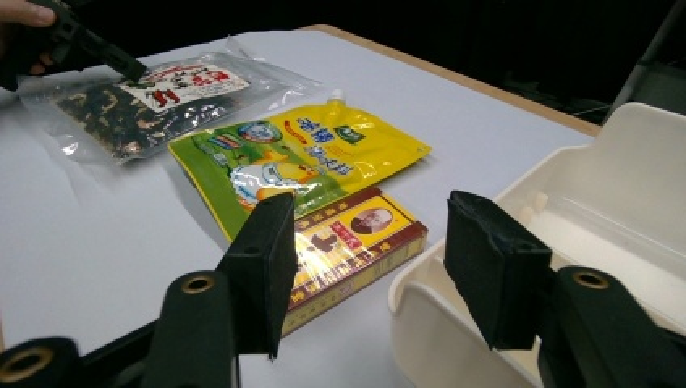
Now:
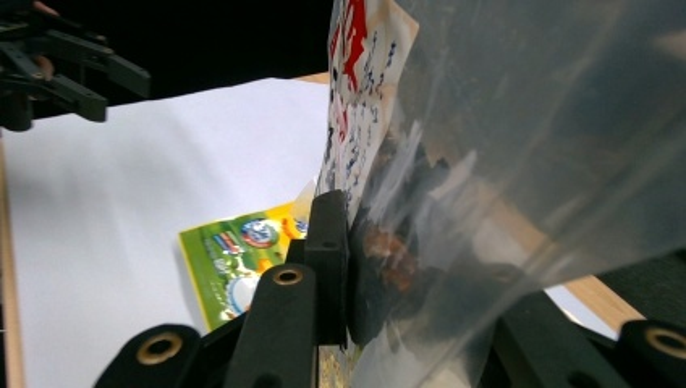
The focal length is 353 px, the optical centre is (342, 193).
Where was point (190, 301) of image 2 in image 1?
[191, 205]
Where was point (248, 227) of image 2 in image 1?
[247, 129]
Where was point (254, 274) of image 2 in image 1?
[261, 161]
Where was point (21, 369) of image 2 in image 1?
out of view
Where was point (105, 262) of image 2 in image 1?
[88, 185]
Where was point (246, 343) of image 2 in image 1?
on the gripper
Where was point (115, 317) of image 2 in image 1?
[104, 229]
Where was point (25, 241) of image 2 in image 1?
out of view
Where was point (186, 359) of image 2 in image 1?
on the gripper
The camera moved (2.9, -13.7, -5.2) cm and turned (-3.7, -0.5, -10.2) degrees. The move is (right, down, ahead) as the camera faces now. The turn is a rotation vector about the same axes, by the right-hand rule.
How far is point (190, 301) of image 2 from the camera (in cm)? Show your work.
Same point in image 1: (191, 205)
Lens distortion: small
Without the rotation = (191, 205) rotated by (3.7, 0.5, 10.2) degrees = (197, 156)
Parallax in y = 156 - 301 = -145 px
Pixels from centre = 156 - 193 = -37 px
Depth = (focal length × move down - pixels from centre × move ahead) / parallax = (353 × (-13.7) - (-37) × (-5.2)) / (-145) = (-4836.1 - 192.4) / (-145) = -5028.5 / (-145) = 34.7 cm
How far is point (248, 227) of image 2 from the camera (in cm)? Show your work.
Same point in image 1: (247, 129)
Lens distortion: small
Without the rotation = (247, 129) rotated by (3.7, 0.5, 10.2) degrees = (264, 90)
Parallax in y = 90 - 227 = -137 px
Pixels from centre = 90 - 193 = -103 px
Depth = (focal length × move down - pixels from centre × move ahead) / parallax = (353 × (-13.7) - (-103) × (-5.2)) / (-137) = (-4836.1 - 535.6) / (-137) = -5371.7 / (-137) = 39.2 cm
